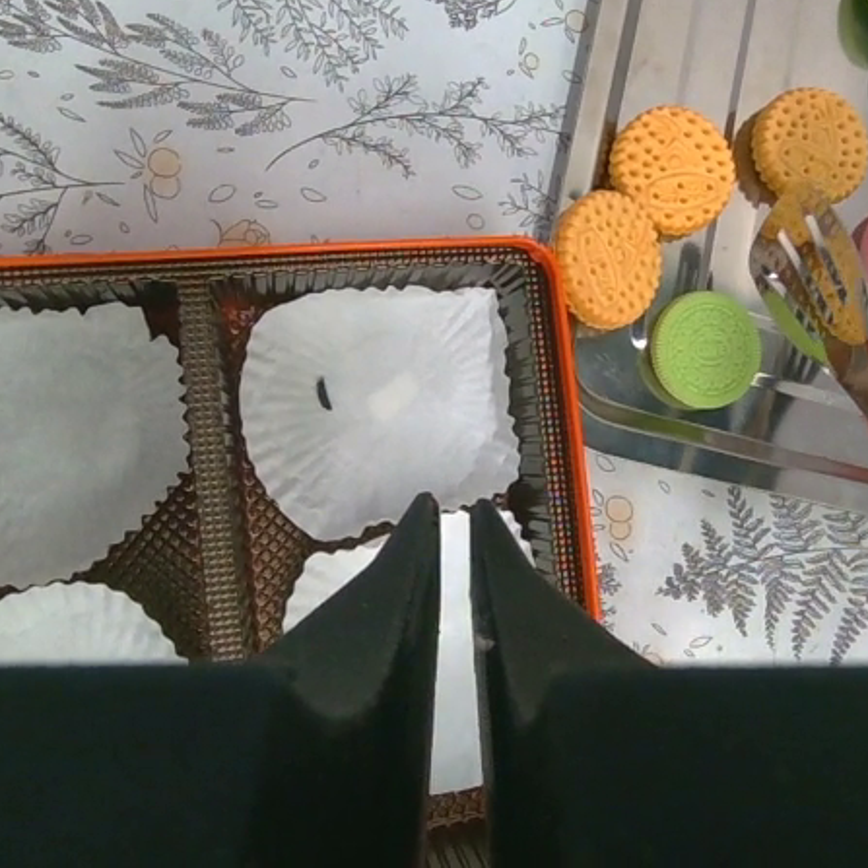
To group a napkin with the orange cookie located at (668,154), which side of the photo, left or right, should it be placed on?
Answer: Right.
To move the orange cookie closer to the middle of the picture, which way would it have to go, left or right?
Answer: Left.
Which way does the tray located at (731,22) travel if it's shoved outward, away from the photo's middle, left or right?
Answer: Right.
